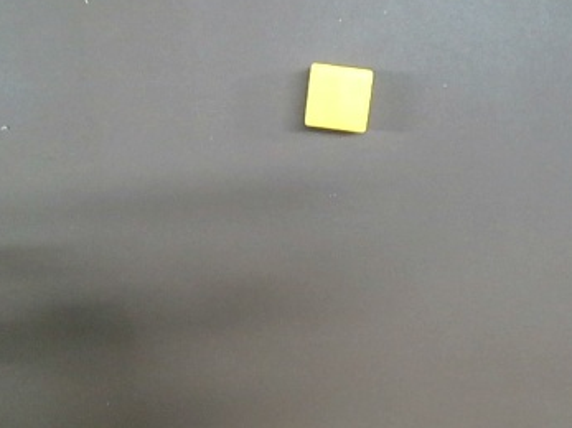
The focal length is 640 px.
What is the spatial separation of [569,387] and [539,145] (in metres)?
0.237

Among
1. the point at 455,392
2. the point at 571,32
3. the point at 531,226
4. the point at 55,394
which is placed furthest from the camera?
the point at 55,394

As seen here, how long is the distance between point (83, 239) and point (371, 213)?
269 millimetres

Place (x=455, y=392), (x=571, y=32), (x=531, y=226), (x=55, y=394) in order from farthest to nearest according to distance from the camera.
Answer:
(x=55, y=394), (x=455, y=392), (x=531, y=226), (x=571, y=32)

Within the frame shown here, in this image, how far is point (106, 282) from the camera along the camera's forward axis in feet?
2.016

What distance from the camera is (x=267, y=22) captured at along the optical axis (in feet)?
1.815

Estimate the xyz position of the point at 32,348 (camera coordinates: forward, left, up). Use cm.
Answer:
(63.5, 24.5, -13.1)

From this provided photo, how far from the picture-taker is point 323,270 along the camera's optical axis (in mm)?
592

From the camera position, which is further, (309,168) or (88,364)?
(88,364)

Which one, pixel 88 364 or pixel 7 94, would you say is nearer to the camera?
pixel 7 94

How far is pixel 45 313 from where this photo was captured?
2.055 feet

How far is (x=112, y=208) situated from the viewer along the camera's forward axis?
0.600 m

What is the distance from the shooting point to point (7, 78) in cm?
58.4

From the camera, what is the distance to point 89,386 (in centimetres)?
63.8

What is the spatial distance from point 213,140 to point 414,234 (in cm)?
20.0

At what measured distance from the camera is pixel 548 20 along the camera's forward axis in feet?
1.738

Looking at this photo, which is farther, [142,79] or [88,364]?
[88,364]

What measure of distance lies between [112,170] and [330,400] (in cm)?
29.9

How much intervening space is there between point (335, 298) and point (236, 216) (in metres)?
0.120

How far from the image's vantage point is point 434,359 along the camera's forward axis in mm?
599

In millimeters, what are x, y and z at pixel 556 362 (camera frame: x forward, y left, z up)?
(589, -258, -143)

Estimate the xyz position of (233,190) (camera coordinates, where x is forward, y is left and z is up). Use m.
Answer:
(0.585, 0.047, 0.022)

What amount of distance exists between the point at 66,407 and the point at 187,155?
28.3 cm
